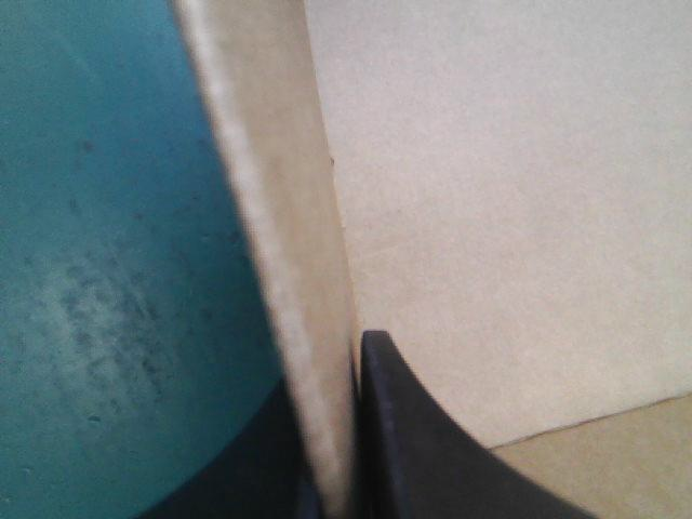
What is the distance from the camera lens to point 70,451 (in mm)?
191

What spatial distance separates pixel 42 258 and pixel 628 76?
0.661 feet

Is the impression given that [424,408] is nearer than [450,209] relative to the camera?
Yes

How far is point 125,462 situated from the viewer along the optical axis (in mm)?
193

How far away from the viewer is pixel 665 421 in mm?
190

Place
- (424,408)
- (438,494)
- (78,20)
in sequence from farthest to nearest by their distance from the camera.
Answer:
(78,20) > (424,408) > (438,494)

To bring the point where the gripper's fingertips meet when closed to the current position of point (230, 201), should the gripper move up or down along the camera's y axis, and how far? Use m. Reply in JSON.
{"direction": "up", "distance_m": 0.042}

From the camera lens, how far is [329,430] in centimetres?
8.1

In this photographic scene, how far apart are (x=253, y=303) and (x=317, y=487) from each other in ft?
0.405

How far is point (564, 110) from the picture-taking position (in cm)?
17.6

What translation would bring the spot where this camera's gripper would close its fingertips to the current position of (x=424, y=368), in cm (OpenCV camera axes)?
(2.7, 1.6, 6.6)

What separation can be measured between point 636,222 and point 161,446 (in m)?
0.183

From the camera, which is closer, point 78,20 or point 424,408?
point 424,408

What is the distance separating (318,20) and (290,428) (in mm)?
129

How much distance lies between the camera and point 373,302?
18.2 cm

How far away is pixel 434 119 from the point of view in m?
0.174

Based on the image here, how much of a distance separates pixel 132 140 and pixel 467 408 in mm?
146

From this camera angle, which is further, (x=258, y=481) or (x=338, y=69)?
(x=338, y=69)

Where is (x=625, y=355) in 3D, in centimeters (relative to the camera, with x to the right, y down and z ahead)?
(10.1, 4.3, 19.2)

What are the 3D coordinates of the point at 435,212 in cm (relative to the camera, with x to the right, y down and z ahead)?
(3.1, -0.7, 17.9)

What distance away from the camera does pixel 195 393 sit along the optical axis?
19.0 cm

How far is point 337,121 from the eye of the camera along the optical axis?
0.565ft

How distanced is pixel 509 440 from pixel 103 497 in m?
0.147

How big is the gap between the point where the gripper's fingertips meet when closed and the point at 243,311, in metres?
0.075

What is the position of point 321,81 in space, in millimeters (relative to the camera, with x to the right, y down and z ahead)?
(-6, -48, 170)

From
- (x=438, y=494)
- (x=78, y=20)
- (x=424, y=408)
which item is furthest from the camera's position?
(x=78, y=20)

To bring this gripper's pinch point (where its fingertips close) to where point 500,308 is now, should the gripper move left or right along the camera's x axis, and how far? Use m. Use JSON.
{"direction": "right", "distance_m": 0.053}
